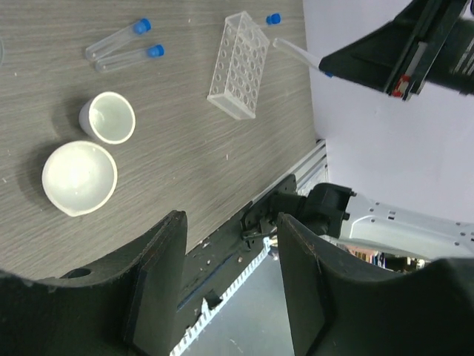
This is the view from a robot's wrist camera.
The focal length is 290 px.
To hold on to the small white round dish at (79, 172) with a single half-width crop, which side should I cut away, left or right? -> right
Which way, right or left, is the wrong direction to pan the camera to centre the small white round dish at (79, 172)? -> right
